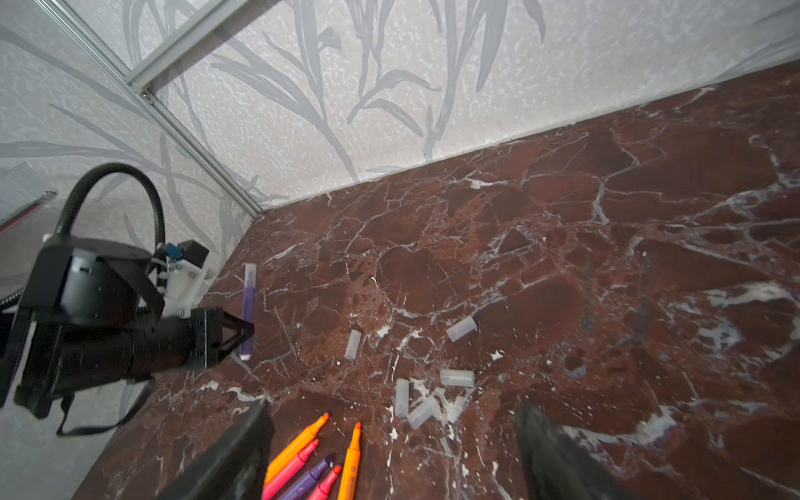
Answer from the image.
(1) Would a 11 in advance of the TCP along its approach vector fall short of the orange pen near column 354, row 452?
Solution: no
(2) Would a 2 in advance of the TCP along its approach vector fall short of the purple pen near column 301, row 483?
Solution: yes
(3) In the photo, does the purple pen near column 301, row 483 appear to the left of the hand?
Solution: yes
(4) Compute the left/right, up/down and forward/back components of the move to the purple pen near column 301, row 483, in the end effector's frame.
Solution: 4.0 in left, then 10.7 in down, then 4.4 in forward
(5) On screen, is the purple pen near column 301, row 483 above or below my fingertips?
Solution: below
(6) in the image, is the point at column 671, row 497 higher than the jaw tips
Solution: no
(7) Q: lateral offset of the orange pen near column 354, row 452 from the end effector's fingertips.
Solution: 1.7 in left
